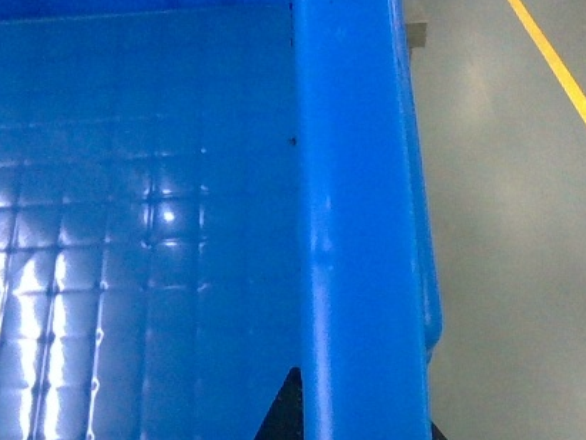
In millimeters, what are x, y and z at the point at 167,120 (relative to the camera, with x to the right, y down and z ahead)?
(-60, -48, 277)

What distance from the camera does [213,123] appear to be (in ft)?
0.90

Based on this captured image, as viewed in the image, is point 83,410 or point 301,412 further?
point 83,410

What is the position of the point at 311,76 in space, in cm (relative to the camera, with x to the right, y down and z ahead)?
(0.3, -2.1, 8.4)

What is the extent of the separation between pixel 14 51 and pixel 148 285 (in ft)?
0.49

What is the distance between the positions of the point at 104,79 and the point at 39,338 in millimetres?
131

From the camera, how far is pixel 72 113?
281 mm

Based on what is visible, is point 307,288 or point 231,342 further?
point 231,342

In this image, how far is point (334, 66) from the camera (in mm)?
85

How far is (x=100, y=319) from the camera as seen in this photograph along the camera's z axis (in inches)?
9.45

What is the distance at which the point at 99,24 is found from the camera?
0.30 metres

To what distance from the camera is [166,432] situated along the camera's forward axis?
0.22 m

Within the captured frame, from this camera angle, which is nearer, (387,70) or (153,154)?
(387,70)

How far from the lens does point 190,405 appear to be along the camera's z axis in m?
0.22

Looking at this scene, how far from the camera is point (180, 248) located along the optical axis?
0.25 m

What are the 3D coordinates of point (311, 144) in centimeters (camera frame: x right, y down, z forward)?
(0.3, -1.1, 8.1)

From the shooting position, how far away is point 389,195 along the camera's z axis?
3.08 inches

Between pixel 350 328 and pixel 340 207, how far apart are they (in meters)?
0.02

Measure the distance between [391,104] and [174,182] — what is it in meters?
0.20

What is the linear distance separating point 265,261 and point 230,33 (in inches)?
4.81

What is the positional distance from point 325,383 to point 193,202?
0.20 m
